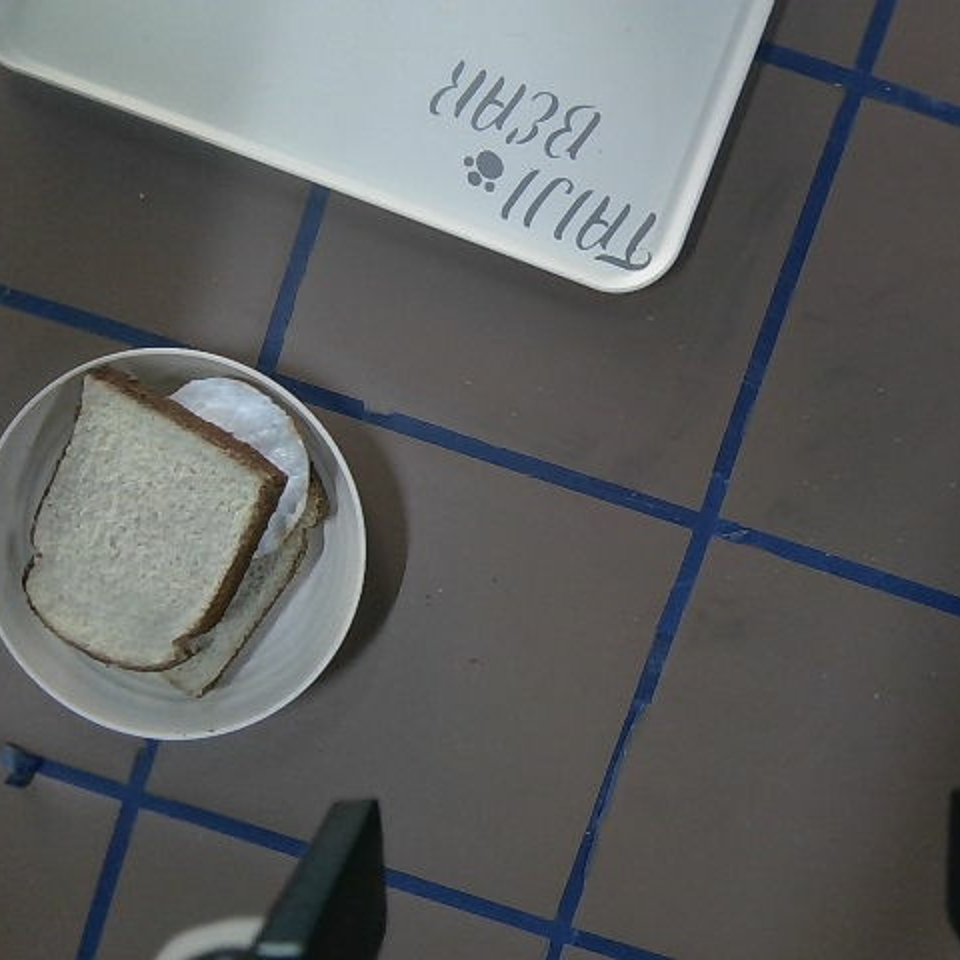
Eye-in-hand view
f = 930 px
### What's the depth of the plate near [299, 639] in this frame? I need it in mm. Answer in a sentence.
Seen from the camera, the plate near [299, 639] lies at a depth of 485 millimetres.

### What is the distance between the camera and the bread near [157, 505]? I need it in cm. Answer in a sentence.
The bread near [157, 505] sits 45.1 centimetres from the camera.

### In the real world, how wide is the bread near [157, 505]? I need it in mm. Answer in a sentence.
To fit around the bread near [157, 505], the fingers should spread 108 millimetres.

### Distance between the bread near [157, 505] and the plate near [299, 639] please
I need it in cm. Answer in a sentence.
Going straight from the bread near [157, 505] to the plate near [299, 639] covers 9.8 centimetres.

